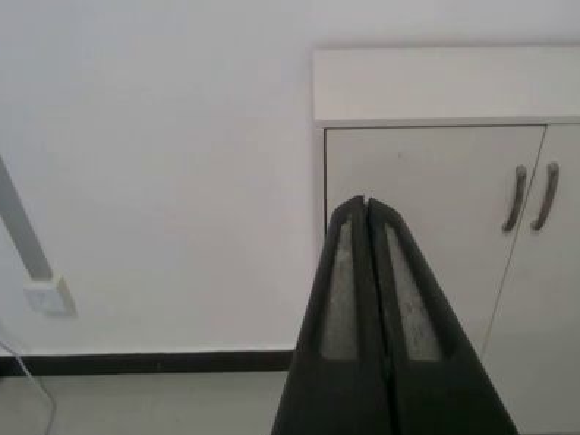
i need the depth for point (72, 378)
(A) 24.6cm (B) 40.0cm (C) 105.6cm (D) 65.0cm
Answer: C
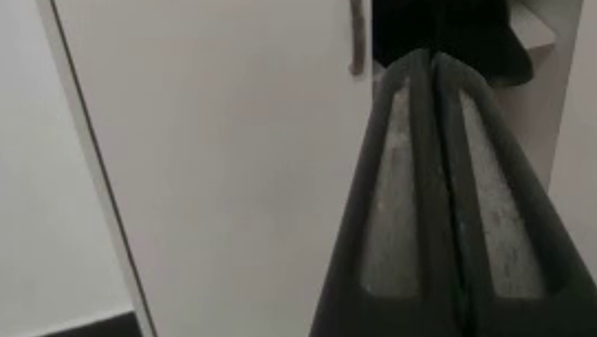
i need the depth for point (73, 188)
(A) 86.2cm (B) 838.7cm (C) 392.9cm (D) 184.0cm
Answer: A
